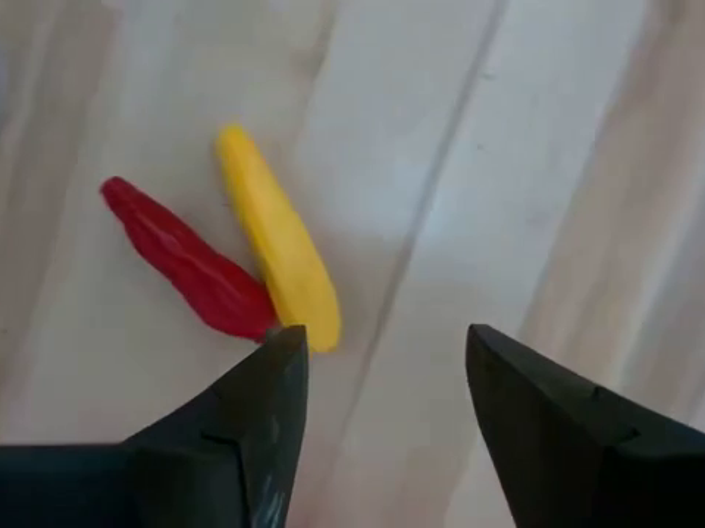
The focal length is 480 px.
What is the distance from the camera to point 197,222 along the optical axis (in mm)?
132

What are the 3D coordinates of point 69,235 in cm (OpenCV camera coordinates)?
(-7.6, -0.8, 12.6)

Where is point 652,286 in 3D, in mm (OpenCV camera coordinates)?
(102, 8, 163)

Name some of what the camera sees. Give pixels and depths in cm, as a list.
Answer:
- yellow chili (278, 241): 12.4 cm
- red chili (184, 272): 12.3 cm

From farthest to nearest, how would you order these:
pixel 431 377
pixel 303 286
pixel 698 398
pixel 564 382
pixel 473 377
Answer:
pixel 698 398, pixel 431 377, pixel 303 286, pixel 473 377, pixel 564 382

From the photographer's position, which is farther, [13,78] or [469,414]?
[469,414]

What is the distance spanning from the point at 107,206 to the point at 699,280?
19.2 centimetres

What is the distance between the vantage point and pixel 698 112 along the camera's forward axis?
6.23 inches

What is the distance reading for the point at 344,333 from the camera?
0.144m

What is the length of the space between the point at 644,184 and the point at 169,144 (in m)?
0.148

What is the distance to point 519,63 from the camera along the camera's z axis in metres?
0.145

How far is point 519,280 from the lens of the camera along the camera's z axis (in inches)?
6.01

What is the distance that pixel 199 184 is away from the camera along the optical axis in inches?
5.15

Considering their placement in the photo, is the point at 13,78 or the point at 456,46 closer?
the point at 13,78

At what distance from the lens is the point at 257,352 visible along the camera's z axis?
8.8 centimetres

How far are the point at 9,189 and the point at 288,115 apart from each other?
76 millimetres

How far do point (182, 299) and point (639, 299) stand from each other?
148 mm

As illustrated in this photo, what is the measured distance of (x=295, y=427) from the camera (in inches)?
3.52
